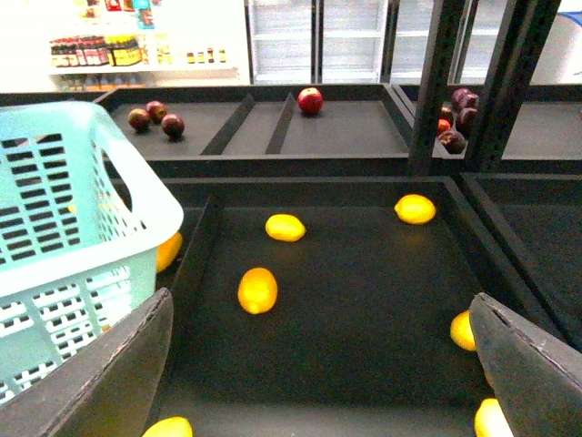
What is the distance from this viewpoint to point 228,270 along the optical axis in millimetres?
708

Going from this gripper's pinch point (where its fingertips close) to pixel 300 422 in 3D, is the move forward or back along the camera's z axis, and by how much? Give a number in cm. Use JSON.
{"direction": "forward", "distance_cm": 37.2}

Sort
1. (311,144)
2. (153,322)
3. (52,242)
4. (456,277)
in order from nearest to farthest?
(153,322) < (52,242) < (456,277) < (311,144)

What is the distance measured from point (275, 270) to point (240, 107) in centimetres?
85.6

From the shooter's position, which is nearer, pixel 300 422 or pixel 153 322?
pixel 153 322

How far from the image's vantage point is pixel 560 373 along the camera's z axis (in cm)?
7.0

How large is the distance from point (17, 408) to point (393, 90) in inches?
62.78

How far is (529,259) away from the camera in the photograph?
616mm

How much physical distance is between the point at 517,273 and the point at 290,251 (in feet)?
1.355

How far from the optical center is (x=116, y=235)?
41.5cm

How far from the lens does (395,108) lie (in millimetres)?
1323

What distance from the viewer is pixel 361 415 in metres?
0.475

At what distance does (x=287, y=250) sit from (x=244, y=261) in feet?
0.307

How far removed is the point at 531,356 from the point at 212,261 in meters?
0.687

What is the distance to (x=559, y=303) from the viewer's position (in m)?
0.540

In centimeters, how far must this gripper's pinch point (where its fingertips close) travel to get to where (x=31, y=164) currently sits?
41.7

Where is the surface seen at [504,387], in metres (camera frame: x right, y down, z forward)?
(0.052, 0.040, 0.087)

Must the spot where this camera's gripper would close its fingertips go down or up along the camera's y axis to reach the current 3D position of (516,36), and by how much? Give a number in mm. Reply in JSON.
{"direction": "up", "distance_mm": 386}

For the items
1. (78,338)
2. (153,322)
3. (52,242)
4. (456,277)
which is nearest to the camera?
(153,322)

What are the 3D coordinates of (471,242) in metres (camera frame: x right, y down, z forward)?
(0.354, 0.039, 0.707)

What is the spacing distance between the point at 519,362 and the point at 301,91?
1.578m

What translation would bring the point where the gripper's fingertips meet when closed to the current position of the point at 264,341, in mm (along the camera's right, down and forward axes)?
(-51, 166, 473)

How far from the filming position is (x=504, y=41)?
0.707 meters

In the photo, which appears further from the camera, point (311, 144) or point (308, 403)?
point (311, 144)

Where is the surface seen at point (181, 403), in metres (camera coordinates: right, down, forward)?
(-0.148, 0.244, 0.486)

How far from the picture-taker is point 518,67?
0.717 m

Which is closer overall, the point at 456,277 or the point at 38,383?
the point at 38,383
